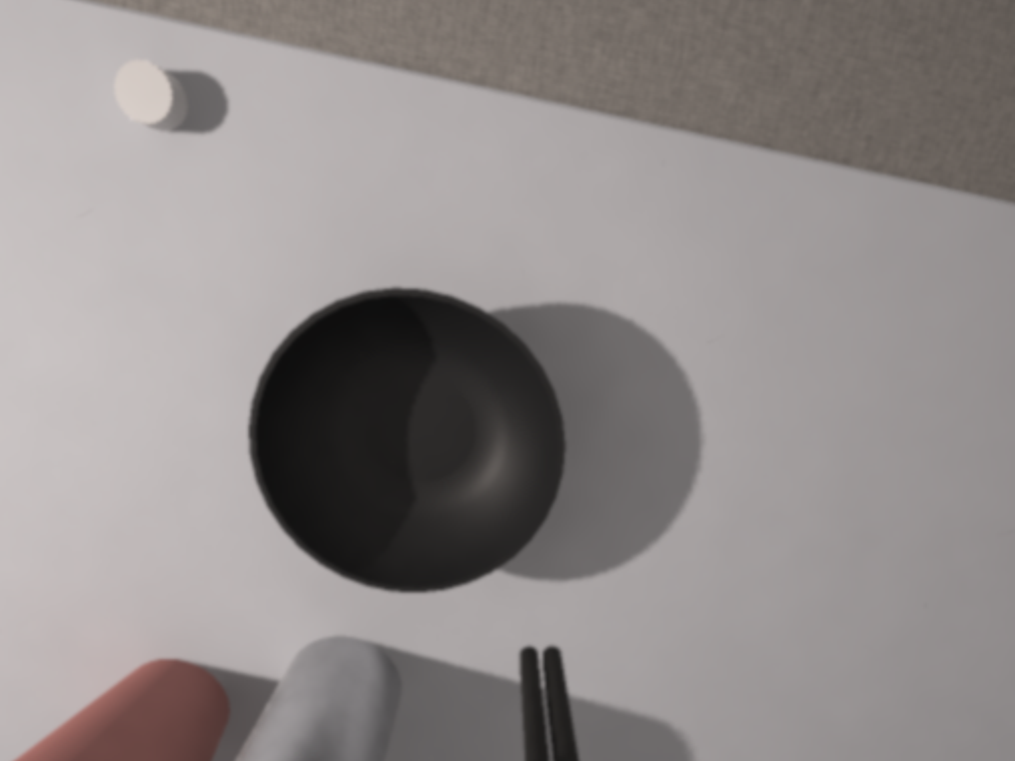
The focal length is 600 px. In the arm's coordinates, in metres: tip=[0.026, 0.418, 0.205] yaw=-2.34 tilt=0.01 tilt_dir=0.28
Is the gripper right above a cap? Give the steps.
Cap: pixel (151, 95)
Going straight down, the gripper lands at: (526, 499)
Offset right in the picture ≈ -0.160 m
Offset up in the picture ≈ 0.181 m
Picture right, in the arm's axes = (cos(yaw), sin(yaw)) = (cos(-2.34), sin(-2.34)) = (-0.696, -0.718)
Picture up, in the arm's axes = (-sin(yaw), cos(yaw)) = (0.718, -0.696)
Move = offset right × picture right + offset up × picture up = -0.160 × (-0.696, -0.718) + 0.181 × (0.718, -0.696) = (0.241, -0.011) m
New position = tip + move = (0.026, 0.418) + (0.241, -0.011) = (0.267, 0.407) m
Length of the move = √(0.241² + (-0.011)²) = 0.241 m
Lined up (within 0.02 m)? 0.241 ≥ 0.02, so no
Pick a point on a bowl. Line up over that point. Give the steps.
Bowl: pixel (407, 439)
Going straight down, the gripper lands at: (526, 499)
Offset right in the picture ≈ -0.060 m
Offset up in the picture ≈ 0.024 m
Picture right, in the arm's axes = (cos(yaw), sin(yaw)) = (cos(-2.34), sin(-2.34)) = (-0.696, -0.718)
Picture up, in the arm's axes = (-sin(yaw), cos(yaw)) = (0.718, -0.696)
Move = offset right × picture right + offset up × picture up = -0.060 × (-0.696, -0.718) + 0.024 × (0.718, -0.696) = (0.059, 0.026) m
New position = tip + move = (0.026, 0.418) + (0.059, 0.026) = (0.085, 0.444) m
Length of the move = √(0.059² + 0.026²) = 0.064 m
Lined up before moving (within 0.02 m)? 0.064 ≥ 0.02, so no
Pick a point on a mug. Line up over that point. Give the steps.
Mug: pixel (323, 719)
Going straight down, the gripper lands at: (526, 499)
Offset right in the picture ≈ -0.096 m
Offset up in the picture ≈ -0.093 m
Picture right, in the arm's axes = (cos(yaw), sin(yaw)) = (cos(-2.34), sin(-2.34)) = (-0.696, -0.718)
Picture up, in the arm's axes = (-sin(yaw), cos(yaw)) = (0.718, -0.696)
Move = offset right × picture right + offset up × picture up = -0.096 × (-0.696, -0.718) + (-0.093) × (0.718, -0.696) = (0.000, 0.134) m
New position = tip + move = (0.026, 0.418) + (0.000, 0.134) = (0.026, 0.552) m
Length of the move = √(0.000² + 0.134²) = 0.134 m
Lined up before moving (within 0.02 m)? 0.134 ≥ 0.02, so no
